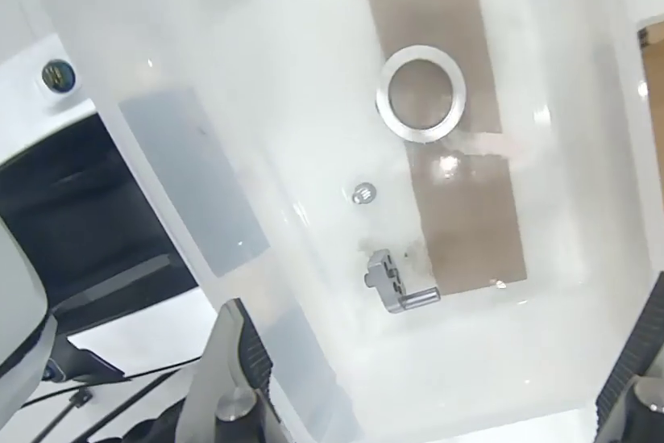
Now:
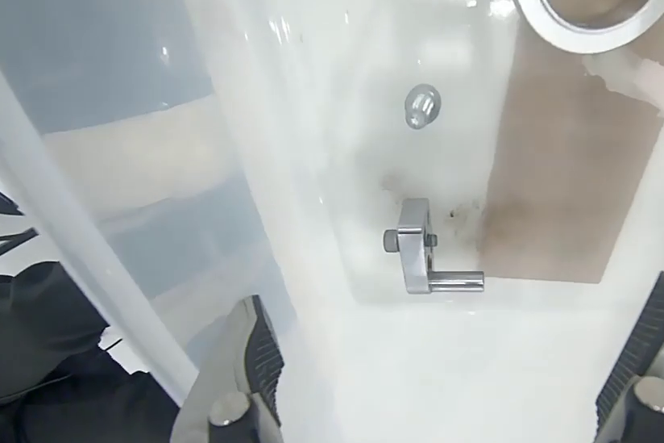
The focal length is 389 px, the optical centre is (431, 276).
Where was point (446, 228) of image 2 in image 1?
[406, 265]
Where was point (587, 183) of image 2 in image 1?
[481, 210]
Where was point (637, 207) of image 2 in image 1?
[522, 217]
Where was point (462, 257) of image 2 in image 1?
[421, 282]
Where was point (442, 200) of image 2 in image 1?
[397, 247]
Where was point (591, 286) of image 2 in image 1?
[521, 282]
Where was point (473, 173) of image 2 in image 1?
[408, 225]
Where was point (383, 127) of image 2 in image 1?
[346, 212]
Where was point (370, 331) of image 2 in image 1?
[381, 361]
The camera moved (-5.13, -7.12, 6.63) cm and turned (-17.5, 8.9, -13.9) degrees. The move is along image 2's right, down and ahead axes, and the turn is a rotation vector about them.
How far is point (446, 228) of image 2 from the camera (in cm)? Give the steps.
Same point in image 1: (406, 265)
Lens distortion: small
Without the rotation = (406, 265) rotated by (17.5, -8.9, 13.9) degrees = (360, 126)
Parallax in y = 126 - 228 = -102 px
Pixels from centre = 126 - 276 = -150 px
Depth = (focal length * move down - pixels from centre * move ahead) / parallax = (389 * (-7.12) - (-150) * 6.63) / (-102) = (-2769.68 - (-994.5)) / (-102) = -1775.18 / (-102) = 17.4 cm
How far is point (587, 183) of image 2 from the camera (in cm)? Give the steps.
Same point in image 1: (481, 210)
Lens distortion: small
Without the rotation = (481, 210) rotated by (17.5, -8.9, 13.9) degrees = (453, 88)
Parallax in x = 453 - 587 = -134 px
Pixels from centre = 453 - 431 = 22 px
Depth = (focal length * move right - pixels from centre * move ahead) / parallax = (389 * (-5.13) - 22 * 6.63) / (-134) = (-1995.57 - 145.86) / (-134) = -2141.43 / (-134) = 16.0 cm
